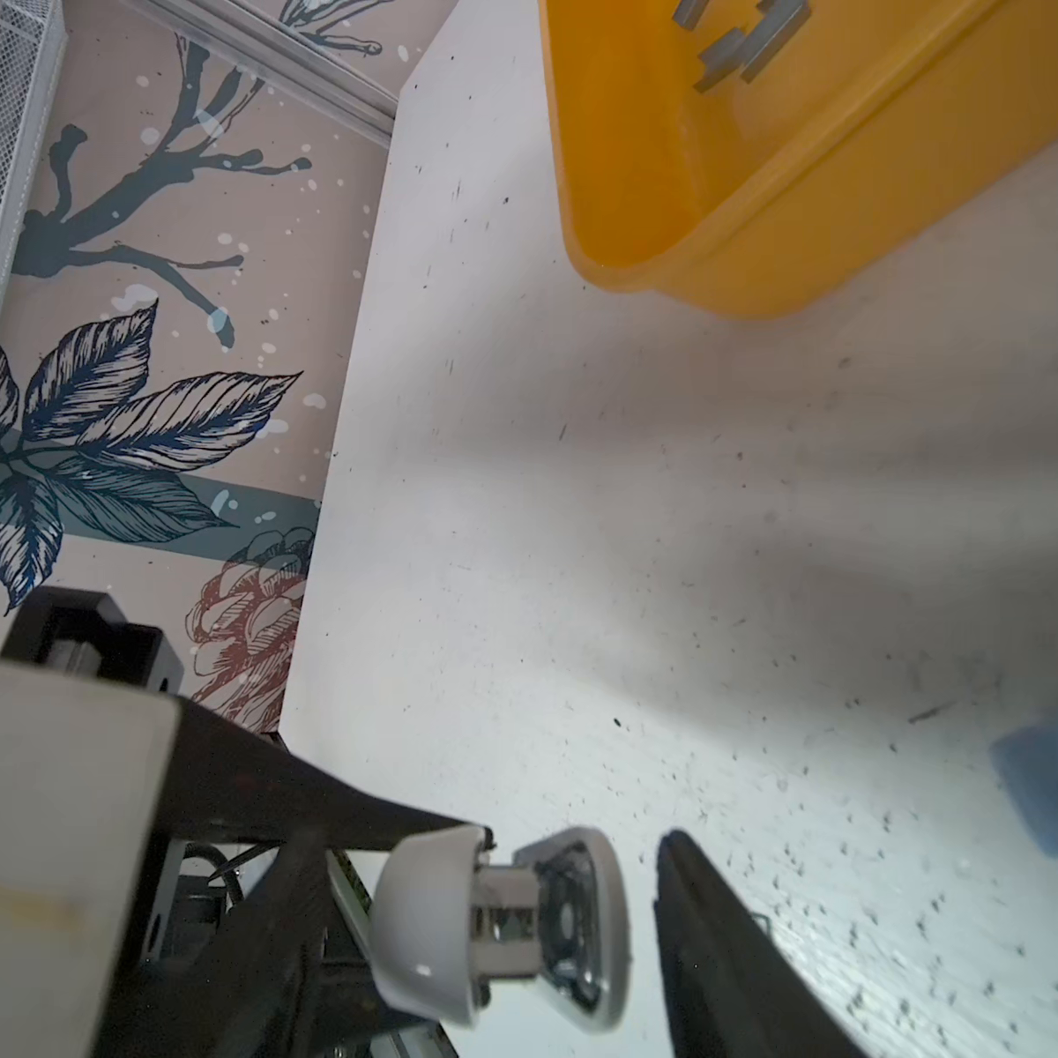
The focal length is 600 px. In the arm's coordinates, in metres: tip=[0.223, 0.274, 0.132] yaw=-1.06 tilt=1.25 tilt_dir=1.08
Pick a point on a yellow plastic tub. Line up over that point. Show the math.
Yellow plastic tub: at (765, 178)
Where the gripper would land: (563, 856)
Gap right in the image ≈ 0.049 m
Gap up in the image ≈ 0.127 m
Image right, in the arm's axes = (cos(yaw), sin(yaw)) = (cos(-1.06), sin(-1.06)) = (0.489, -0.872)
Image up, in the arm's axes = (-sin(yaw), cos(yaw)) = (0.872, 0.489)
Move = gap right × image right + gap up × image up = 0.049 × (0.489, -0.872) + 0.127 × (0.872, 0.489) = (0.135, 0.019) m
Goal = tip + move = (0.223, 0.274) + (0.135, 0.019) = (0.358, 0.293) m
Length of the move = √(0.135² + 0.019²) = 0.136 m
Lined up before moving (within 0.02 m)? 0.136 ≥ 0.02, so no
